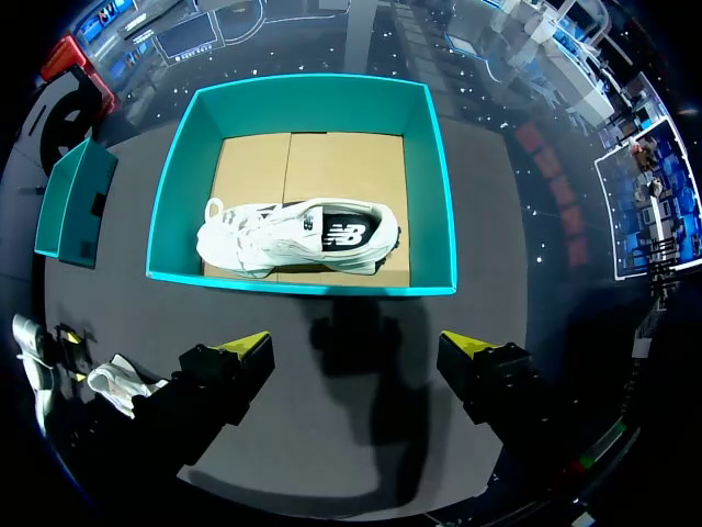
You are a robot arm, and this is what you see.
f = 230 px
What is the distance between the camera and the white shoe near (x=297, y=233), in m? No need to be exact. 0.26m
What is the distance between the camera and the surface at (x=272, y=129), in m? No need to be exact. 0.37m
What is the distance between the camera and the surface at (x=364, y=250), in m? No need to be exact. 0.26m
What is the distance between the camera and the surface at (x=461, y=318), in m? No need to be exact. 0.37m
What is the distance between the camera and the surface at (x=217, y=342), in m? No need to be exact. 0.33m
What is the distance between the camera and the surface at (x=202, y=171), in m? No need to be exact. 0.32m
